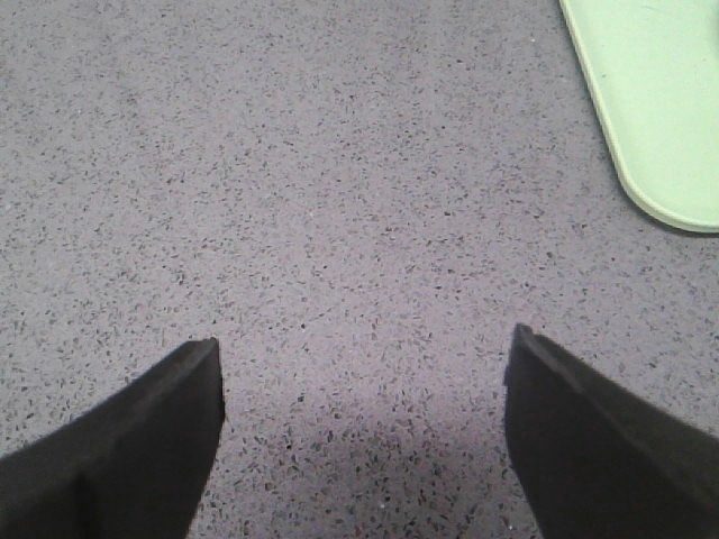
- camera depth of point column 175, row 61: 0.353m
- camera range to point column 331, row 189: 0.292m
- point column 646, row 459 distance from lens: 0.071m
